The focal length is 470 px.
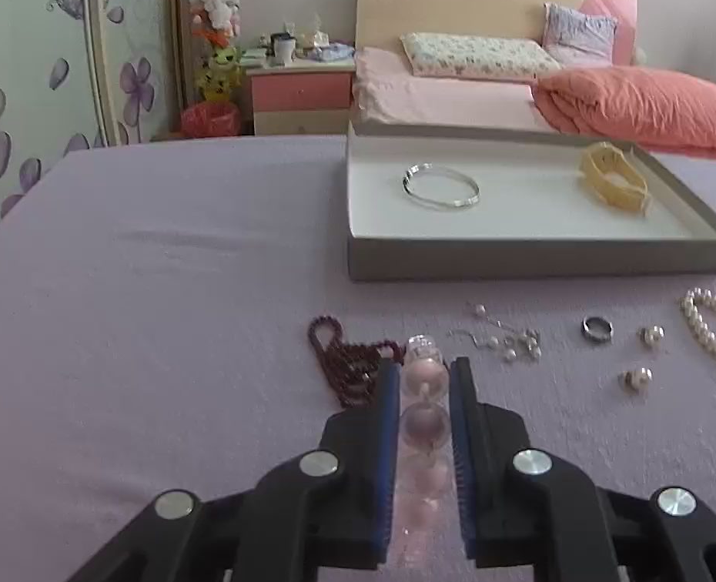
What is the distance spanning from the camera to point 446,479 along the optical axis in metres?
0.111

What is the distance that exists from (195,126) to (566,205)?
180.1cm

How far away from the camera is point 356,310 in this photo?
292mm

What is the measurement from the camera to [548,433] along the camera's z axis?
220 millimetres

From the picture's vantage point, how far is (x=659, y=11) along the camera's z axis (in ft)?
6.322

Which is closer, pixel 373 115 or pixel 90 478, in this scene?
pixel 90 478

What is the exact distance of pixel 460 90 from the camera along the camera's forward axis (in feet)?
5.327

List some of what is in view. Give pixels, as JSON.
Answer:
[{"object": "pink bead bracelet", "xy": [422, 433]}]

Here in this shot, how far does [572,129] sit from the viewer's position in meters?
1.303

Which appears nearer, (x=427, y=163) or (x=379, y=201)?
(x=379, y=201)

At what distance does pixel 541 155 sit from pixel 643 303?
22.8 centimetres

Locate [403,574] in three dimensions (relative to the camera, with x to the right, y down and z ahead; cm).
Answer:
(1.4, 11.7, 16.9)

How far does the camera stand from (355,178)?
0.418m

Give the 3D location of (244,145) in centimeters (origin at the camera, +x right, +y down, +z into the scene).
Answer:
(-12.7, -15.5, 48.8)

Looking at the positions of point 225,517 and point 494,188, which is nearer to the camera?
point 225,517

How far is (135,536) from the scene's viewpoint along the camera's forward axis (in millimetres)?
58

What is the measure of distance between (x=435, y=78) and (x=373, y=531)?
6.188 ft

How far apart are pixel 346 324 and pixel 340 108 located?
72.75 inches
